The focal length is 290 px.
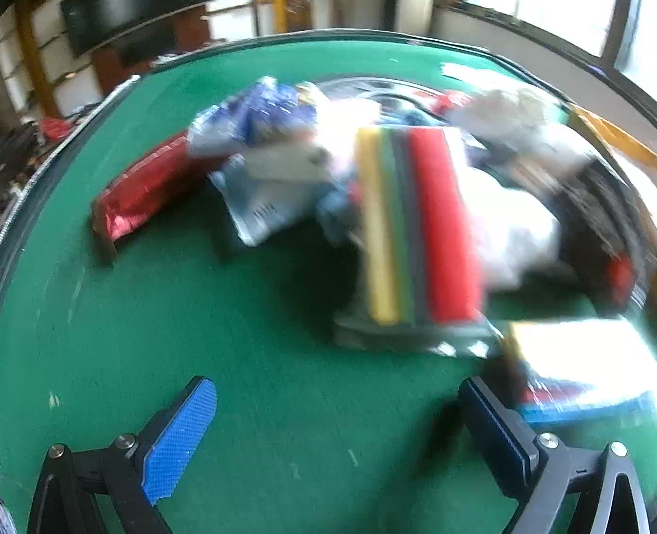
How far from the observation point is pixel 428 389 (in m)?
0.105

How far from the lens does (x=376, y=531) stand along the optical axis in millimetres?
72

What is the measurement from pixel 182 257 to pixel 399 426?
13.4 centimetres

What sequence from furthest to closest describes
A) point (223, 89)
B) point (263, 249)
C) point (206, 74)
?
point (206, 74) → point (223, 89) → point (263, 249)

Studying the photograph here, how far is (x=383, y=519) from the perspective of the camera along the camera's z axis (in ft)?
0.247

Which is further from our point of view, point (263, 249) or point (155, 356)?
point (263, 249)

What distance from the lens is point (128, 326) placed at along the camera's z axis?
0.395 ft

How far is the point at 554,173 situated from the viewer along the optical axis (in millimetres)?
115

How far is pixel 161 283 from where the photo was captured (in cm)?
13.5

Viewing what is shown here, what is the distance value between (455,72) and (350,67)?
18.0 centimetres

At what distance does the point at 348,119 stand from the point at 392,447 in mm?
150

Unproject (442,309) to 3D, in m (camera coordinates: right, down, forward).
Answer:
(0.042, 0.015, 0.100)

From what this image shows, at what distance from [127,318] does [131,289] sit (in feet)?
0.059

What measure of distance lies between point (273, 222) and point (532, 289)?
146 millimetres

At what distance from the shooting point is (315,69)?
12.82 inches

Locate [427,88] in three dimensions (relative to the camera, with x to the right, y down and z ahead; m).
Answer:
(0.117, -0.221, 0.293)

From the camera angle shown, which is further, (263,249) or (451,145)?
(263,249)

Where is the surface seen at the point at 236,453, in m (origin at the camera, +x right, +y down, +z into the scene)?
(-0.036, 0.070, 0.090)

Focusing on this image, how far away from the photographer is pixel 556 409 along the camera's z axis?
7.5 cm

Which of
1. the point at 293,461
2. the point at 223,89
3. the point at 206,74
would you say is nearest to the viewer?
the point at 293,461

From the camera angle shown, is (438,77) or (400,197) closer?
(400,197)

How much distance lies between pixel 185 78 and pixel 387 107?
1.133 feet

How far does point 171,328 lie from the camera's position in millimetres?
121
